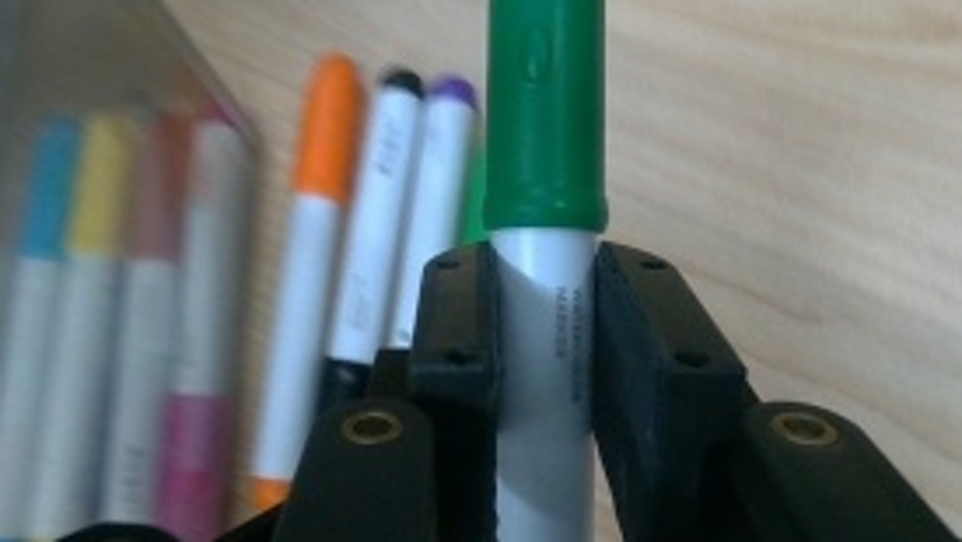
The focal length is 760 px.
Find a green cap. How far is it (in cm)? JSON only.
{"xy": [543, 194], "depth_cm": 9.6}
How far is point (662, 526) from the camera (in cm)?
7.7
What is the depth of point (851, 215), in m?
0.210
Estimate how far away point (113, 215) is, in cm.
22.5
